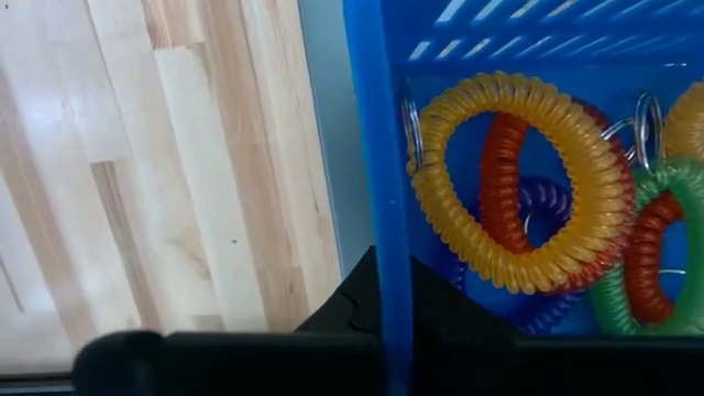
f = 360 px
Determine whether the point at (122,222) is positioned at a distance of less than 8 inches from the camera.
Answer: No.
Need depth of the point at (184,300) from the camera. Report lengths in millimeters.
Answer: Its depth is about 340 millimeters.
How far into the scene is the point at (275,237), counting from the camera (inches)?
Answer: About 12.2 inches from the camera.
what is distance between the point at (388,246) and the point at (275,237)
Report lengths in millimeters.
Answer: Best guess: 258 millimeters.
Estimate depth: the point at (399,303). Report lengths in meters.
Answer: I'd estimate 0.067 meters.
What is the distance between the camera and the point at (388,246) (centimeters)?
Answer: Depth: 6.4 centimeters.
